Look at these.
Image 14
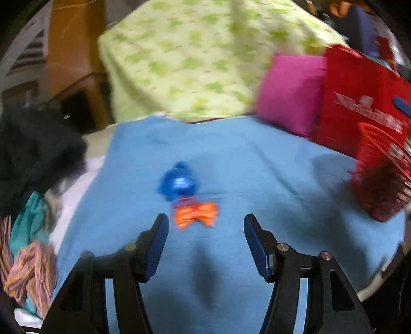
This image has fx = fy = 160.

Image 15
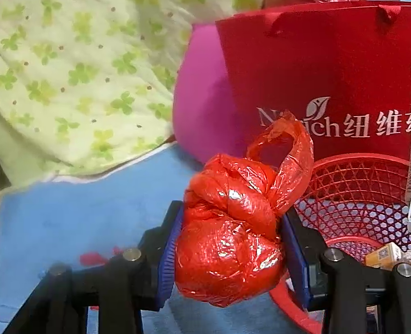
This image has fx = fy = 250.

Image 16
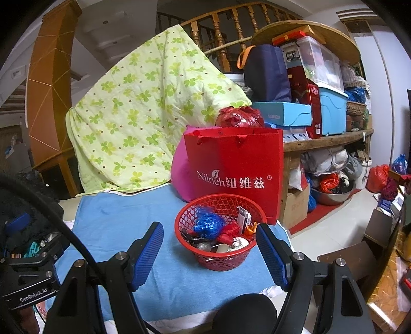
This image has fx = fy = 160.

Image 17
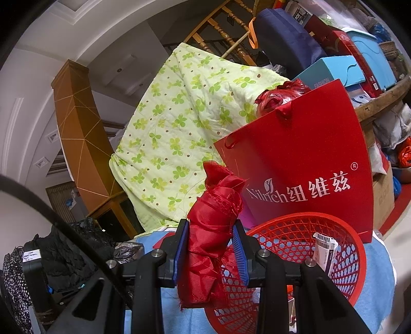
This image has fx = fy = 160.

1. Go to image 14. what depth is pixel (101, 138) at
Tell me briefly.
Estimated at 67.4 cm.
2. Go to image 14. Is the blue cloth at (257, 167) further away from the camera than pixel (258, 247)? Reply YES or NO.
YES
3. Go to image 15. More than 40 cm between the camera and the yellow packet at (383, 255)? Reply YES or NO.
NO
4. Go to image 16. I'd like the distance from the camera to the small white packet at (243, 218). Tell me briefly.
Roughly 46.4 cm from the viewpoint.
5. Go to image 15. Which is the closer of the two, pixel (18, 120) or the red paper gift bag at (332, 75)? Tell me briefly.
Looks like the red paper gift bag at (332, 75).
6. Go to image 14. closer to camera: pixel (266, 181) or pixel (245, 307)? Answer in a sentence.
That would be pixel (245, 307).
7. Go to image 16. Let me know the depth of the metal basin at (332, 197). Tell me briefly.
Around 105.0 cm.
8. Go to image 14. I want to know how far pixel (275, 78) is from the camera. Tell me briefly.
Roughly 53.8 cm.
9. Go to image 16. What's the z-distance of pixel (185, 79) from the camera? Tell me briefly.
Roughly 89.3 cm.
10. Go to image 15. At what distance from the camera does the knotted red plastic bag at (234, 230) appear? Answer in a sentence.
It's 10.1 cm away.
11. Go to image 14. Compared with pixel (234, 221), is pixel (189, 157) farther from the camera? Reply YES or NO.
YES
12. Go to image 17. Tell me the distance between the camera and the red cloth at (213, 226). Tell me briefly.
11.0 cm from the camera.
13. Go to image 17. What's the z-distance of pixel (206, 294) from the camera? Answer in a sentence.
That's 8.6 cm.
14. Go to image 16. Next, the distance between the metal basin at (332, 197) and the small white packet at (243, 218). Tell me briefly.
Straight line: 114.3 cm.
